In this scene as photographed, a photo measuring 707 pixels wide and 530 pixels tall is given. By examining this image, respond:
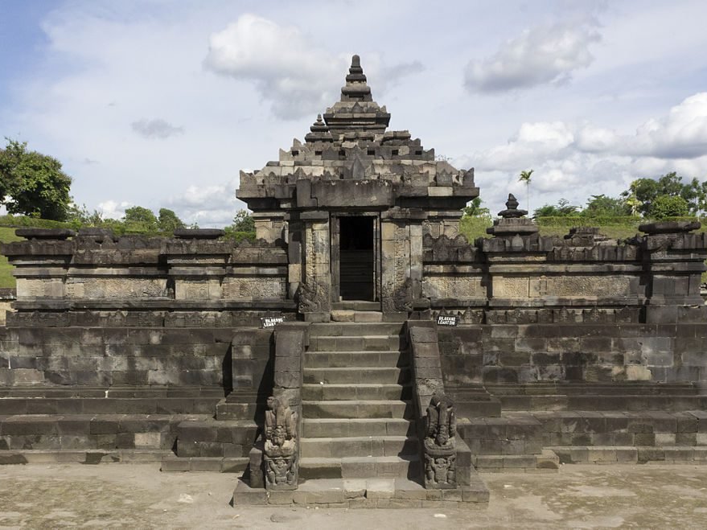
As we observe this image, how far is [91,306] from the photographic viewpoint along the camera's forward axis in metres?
9.85

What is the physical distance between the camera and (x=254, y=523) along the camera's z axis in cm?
632

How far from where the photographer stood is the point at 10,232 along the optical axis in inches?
1557

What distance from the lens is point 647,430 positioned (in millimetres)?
8798

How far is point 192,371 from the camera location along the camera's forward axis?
9.33 m

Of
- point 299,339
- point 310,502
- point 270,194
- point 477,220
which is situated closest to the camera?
point 310,502

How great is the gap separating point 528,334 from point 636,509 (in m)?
3.25

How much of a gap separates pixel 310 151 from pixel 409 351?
1000 centimetres

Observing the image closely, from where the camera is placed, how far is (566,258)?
971 centimetres

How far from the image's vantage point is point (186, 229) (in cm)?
961

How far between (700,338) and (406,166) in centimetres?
884

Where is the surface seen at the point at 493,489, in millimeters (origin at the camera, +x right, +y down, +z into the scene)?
(1918, 3078, 7386)

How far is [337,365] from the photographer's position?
345 inches

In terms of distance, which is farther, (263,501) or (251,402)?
(251,402)

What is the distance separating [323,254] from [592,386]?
524 cm

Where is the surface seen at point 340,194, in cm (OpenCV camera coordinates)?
(-23, -123, 933)

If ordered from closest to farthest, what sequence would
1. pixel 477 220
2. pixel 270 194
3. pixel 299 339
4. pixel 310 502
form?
pixel 310 502 < pixel 299 339 < pixel 270 194 < pixel 477 220

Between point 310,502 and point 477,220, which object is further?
point 477,220

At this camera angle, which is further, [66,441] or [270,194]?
[270,194]

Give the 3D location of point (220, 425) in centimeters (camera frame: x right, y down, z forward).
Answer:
(-203, 245, 818)

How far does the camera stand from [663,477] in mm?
7995

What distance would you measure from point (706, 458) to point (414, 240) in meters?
5.84

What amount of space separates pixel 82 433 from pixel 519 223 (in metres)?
14.8
